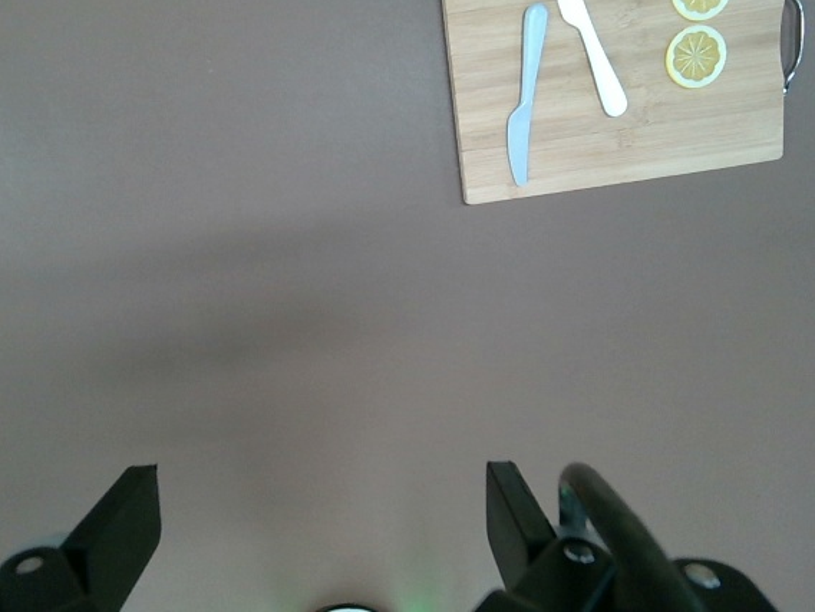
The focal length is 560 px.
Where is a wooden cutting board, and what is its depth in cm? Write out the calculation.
Position in the image: (673, 131)
Edge pixels: (450, 80), (780, 32)
Apparent span = sqrt((780 - 450)^2 + (80 - 32)^2) = 333 px
Actual span: about 33.3 cm
Distance = focal length * actual span / apparent span = 560 * 33.3 / 333 = 56.0 cm
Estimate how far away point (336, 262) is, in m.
0.60
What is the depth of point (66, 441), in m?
0.64
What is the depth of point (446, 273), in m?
0.60
